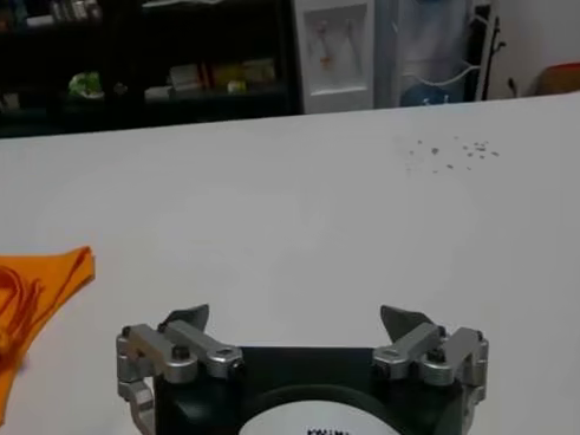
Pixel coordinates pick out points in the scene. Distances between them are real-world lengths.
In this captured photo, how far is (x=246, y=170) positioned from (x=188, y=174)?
8.3 cm

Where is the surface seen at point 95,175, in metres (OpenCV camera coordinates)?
(-0.292, -0.063, 0.566)

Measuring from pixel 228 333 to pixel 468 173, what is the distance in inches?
12.92

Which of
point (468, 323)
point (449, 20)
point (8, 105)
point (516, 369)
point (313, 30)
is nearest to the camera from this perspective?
point (516, 369)

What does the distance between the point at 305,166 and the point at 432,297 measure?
254 millimetres

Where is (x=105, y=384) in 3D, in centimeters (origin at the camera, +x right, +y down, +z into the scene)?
(-14.1, 12.7, 28.7)

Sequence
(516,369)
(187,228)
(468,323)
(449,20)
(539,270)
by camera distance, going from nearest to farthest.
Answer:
(516,369), (468,323), (539,270), (187,228), (449,20)

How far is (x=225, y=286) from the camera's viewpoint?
355mm

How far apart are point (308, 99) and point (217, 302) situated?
1462mm

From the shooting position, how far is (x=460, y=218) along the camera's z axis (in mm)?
394

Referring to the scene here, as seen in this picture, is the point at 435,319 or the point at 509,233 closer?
the point at 435,319

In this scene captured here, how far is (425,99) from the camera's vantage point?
1724 millimetres

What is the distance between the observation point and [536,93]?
6.330ft

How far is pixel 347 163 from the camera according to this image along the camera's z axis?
50.6 centimetres

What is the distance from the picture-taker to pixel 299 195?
459 millimetres

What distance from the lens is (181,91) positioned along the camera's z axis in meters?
1.897

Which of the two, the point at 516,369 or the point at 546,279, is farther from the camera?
the point at 546,279

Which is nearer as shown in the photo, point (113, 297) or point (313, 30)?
point (113, 297)

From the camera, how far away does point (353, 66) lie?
5.264ft

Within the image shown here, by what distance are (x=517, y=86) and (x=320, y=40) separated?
1.093 m

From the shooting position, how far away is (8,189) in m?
0.565

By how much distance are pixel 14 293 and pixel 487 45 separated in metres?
1.750

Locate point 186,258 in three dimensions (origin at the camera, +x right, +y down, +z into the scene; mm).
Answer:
(-107, 42, 394)
